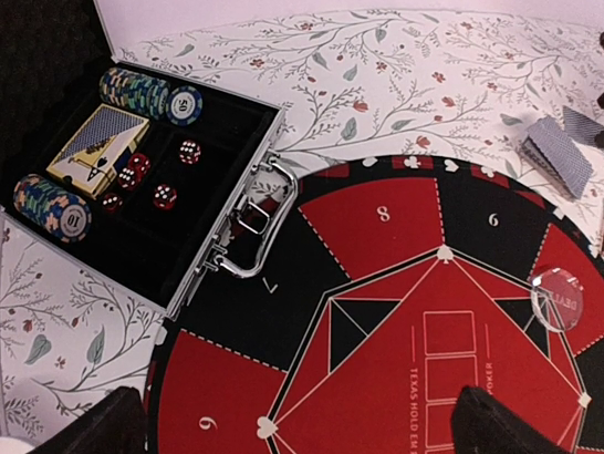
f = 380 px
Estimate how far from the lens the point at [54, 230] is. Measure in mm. About 267 millimetres.
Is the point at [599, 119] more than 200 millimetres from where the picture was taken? Yes.
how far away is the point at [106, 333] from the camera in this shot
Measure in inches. About 10.6 inches.
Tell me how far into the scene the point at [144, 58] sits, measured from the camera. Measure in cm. About 39.4 centimetres.
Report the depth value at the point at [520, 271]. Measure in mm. About 306 millimetres.
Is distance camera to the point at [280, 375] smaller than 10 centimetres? No.
